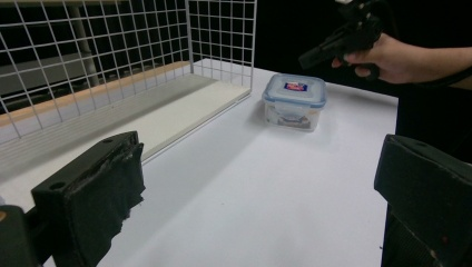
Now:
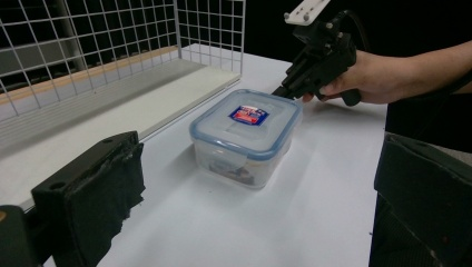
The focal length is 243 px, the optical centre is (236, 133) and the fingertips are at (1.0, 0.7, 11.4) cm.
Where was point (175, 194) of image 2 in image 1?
[188, 206]
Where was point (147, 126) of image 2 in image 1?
[156, 143]
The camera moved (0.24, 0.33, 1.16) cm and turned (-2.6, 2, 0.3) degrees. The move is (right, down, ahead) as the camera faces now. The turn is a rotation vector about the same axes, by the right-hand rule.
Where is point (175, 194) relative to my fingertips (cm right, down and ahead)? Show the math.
Same point in image 1: (188, 206)
Lens distortion: small
Corrected for the turn = (188, 206) rotated by (2.6, -2, -0.3) degrees = (180, 195)
Shift in x = 180 - 175 = 5 px, too small to triangulate
Depth by eye ≈ 23.2 cm
Right of the camera = (x - centre x) × depth / focal length = (175 - 236) × 23.2 / 243 = -5.8 cm
Down from the camera = (y - centre y) × depth / focal length = (194 - 133) × 23.2 / 243 = 5.8 cm
Offset = (right, down, depth) - fingertips = (-5.8, 5.8, 23.2) - (1.0, 0.7, 11.4) = (-6.8, 5.1, 11.8) cm
Between the fingers? no
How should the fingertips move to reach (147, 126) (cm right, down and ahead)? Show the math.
Same point in image 1: (156, 143)
Lens distortion: small
Corrected for the turn = (156, 143) rotated by (2.6, -2, -0.3) degrees = (147, 132)
Shift in y = 132 - 126 = 6 px, too small to triangulate
Depth by eye ≈ 30.2 cm
Right of the camera = (x - centre x) × depth / focal length = (147 - 236) × 30.2 / 243 = -11.1 cm
Down from the camera = (y - centre y) × depth / focal length = (126 - 133) × 30.2 / 243 = -0.9 cm
Offset = (right, down, depth) - fingertips = (-11.1, -0.9, 30.2) - (1.0, 0.7, 11.4) = (-12.1, -1.6, 18.8) cm
Between the fingers? no
